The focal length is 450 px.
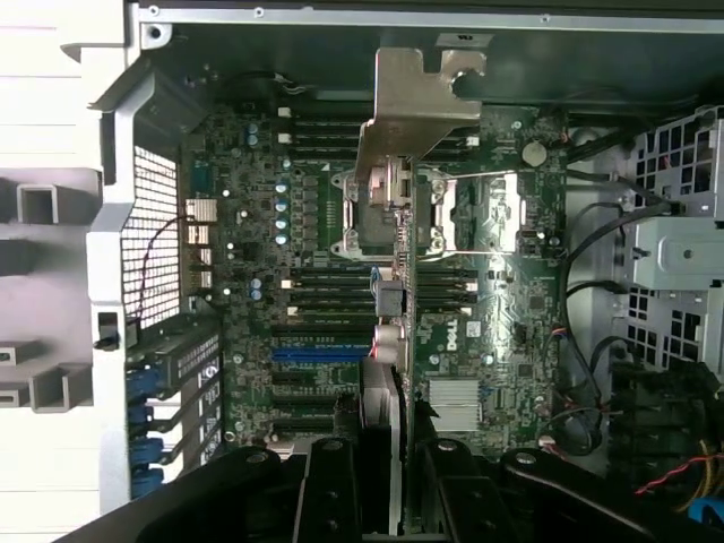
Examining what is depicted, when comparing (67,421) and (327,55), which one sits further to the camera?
(67,421)

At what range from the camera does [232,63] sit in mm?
277

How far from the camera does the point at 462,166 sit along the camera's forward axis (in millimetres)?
362

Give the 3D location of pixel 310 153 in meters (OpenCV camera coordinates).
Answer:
(-0.041, -0.100, 0.359)

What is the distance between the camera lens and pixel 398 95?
104mm

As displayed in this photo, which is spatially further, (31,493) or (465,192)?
(31,493)

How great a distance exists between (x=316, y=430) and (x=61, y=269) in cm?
25.9

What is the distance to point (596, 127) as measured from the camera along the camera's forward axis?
377 mm

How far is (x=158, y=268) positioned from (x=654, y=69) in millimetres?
343

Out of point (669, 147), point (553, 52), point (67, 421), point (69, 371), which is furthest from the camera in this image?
point (67, 421)

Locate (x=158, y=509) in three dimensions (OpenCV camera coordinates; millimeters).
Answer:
(-36, 42, 80)

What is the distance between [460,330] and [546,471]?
0.928ft

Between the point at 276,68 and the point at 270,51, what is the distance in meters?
0.041

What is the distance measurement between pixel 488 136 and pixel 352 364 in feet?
0.718

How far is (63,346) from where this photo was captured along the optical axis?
1.263ft

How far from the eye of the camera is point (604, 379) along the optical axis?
0.376 m

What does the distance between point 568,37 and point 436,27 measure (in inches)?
2.75

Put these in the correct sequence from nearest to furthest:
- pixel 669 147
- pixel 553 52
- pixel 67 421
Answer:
1. pixel 553 52
2. pixel 669 147
3. pixel 67 421

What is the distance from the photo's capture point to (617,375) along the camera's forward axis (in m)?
0.331

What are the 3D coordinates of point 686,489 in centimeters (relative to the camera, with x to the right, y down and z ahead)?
(22.6, 14.8, 30.6)

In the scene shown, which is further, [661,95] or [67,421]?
[67,421]

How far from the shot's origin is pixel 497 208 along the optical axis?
36.5cm

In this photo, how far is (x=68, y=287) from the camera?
1.251ft
